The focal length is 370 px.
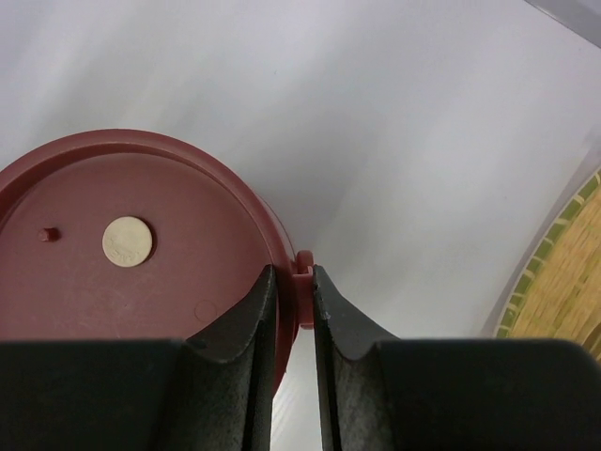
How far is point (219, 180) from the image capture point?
0.474 feet

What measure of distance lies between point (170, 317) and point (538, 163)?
30.6 cm

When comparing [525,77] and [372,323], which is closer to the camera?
[372,323]

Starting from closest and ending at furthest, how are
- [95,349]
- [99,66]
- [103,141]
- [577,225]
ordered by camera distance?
[95,349] < [103,141] < [577,225] < [99,66]

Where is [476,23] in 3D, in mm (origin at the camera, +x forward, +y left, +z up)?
(306, -150, 171)

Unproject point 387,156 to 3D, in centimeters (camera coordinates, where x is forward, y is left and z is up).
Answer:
(30.6, -7.4, 5.8)

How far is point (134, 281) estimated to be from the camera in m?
0.155

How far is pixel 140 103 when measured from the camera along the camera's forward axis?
0.314 metres

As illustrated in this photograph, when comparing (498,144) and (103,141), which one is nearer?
(103,141)

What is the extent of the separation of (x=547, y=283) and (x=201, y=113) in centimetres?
31.7

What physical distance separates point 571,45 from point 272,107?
25.5 centimetres

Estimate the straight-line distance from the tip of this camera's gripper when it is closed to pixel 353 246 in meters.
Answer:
0.164

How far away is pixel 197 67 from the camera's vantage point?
313mm

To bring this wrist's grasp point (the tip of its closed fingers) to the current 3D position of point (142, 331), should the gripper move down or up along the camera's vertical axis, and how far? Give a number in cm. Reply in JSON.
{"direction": "down", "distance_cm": 2.4}

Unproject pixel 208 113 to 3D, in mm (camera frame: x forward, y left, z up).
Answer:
(312, 77, 96)

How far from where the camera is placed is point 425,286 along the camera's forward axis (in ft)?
0.995

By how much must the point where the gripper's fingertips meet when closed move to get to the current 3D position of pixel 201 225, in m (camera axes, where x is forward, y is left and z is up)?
(0.005, 0.039, 0.021)

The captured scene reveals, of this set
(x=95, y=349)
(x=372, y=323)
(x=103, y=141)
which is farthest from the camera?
(x=103, y=141)

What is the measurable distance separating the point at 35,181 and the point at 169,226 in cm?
6.1

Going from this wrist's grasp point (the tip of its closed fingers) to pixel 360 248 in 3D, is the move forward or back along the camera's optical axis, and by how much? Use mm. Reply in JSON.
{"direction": "forward", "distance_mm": 157}

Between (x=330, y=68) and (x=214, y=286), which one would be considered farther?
(x=330, y=68)

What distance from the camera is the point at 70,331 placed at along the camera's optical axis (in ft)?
0.506

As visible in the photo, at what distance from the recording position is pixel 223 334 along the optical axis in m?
0.084

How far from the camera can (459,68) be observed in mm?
306

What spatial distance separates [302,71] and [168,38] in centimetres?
12.0

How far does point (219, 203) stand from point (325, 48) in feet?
0.715

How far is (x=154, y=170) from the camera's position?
15.4 centimetres
